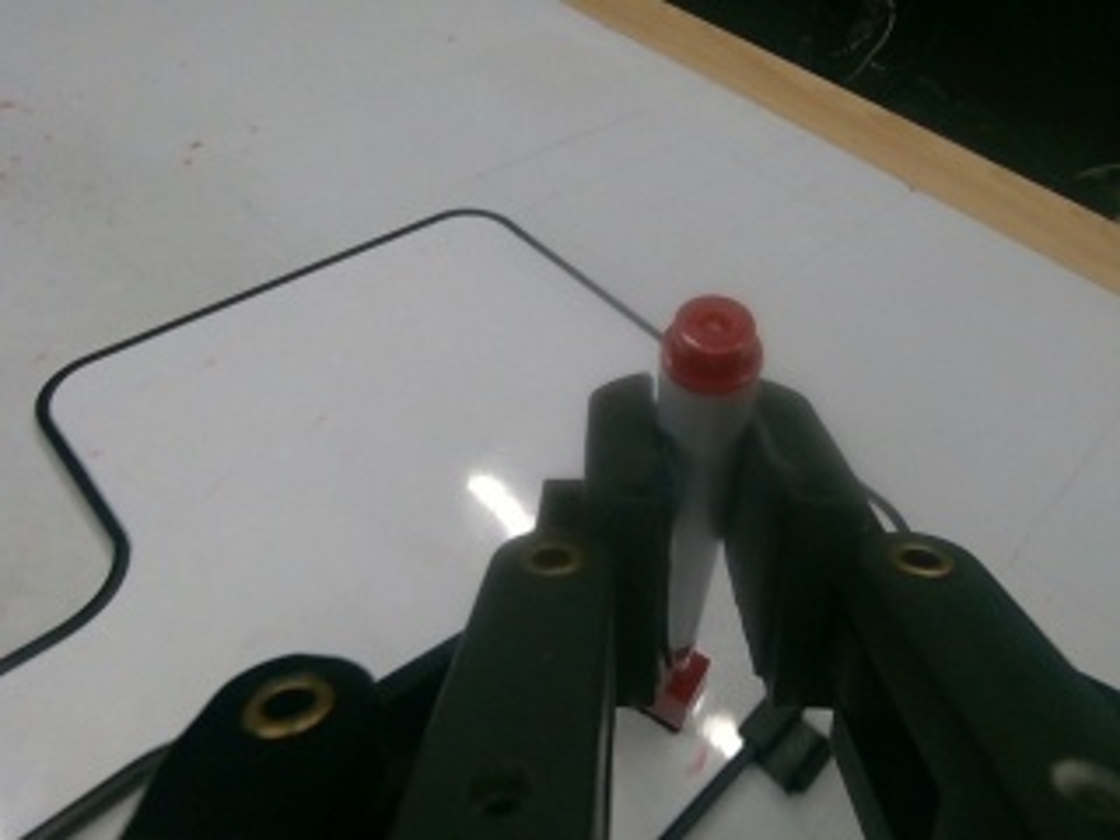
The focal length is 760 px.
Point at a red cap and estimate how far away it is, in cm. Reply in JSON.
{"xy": [708, 341], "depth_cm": 8.5}
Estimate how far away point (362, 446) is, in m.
0.211
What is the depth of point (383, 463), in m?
0.208
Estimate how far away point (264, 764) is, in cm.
5.3
